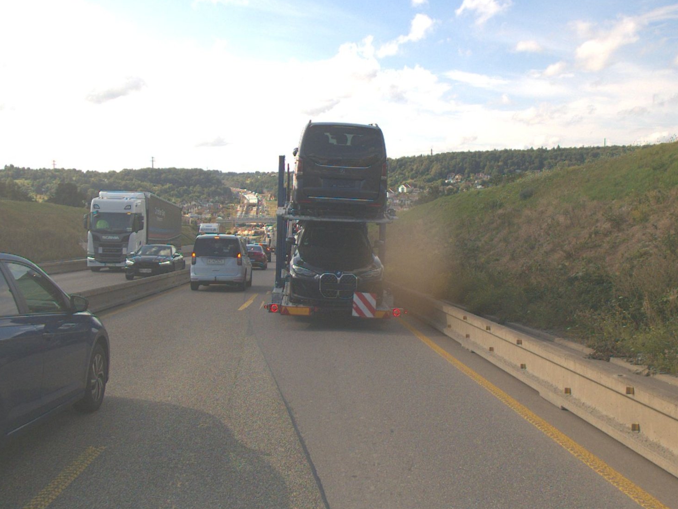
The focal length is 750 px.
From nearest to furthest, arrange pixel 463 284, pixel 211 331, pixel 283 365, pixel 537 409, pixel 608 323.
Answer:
pixel 537 409, pixel 283 365, pixel 608 323, pixel 211 331, pixel 463 284

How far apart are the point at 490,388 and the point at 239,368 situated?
313 cm

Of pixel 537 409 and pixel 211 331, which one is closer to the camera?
pixel 537 409

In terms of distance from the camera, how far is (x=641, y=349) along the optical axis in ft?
33.3

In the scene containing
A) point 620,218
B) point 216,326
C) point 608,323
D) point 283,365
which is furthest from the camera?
point 620,218

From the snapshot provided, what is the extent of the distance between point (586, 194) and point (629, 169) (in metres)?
2.12

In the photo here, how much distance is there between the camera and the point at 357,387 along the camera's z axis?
833 centimetres

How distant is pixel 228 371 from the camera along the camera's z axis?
9276mm

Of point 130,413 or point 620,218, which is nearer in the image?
point 130,413

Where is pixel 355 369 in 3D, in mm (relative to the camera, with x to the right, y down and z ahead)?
(214, 1401, 9581)

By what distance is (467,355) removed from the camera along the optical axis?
1095cm

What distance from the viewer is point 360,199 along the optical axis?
14.2 m

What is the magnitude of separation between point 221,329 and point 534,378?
7.01m

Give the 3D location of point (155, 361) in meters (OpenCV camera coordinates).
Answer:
(-2.45, 1.36, 9.95)

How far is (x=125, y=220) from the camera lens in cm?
3968

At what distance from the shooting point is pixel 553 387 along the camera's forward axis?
7854 millimetres

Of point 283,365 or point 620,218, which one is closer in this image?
point 283,365

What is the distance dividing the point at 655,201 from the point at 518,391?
18103 mm

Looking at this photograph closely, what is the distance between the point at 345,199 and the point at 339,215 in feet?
3.16

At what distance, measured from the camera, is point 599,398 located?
6.74 metres

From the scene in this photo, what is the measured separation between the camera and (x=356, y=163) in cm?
1407

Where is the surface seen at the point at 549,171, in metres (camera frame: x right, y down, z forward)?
(13.69, -5.14, 48.73)

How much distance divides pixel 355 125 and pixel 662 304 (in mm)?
6176
